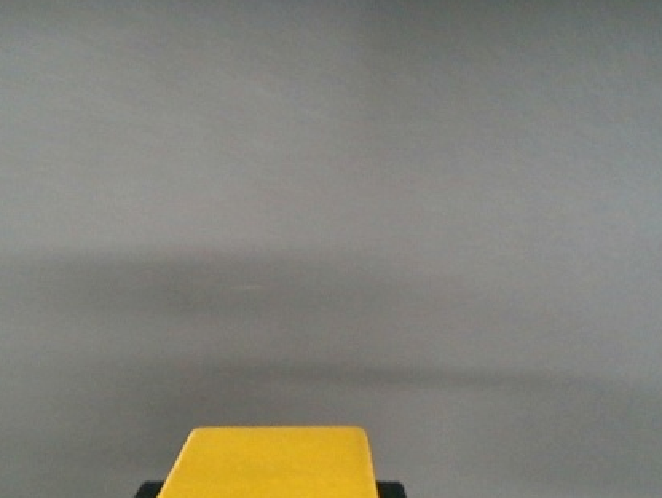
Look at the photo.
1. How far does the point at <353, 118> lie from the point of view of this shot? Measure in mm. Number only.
291
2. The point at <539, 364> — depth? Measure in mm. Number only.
298
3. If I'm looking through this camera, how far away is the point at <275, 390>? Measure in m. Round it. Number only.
0.32
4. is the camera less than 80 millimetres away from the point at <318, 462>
no
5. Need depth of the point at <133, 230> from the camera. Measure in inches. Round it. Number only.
12
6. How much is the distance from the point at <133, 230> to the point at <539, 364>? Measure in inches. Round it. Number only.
8
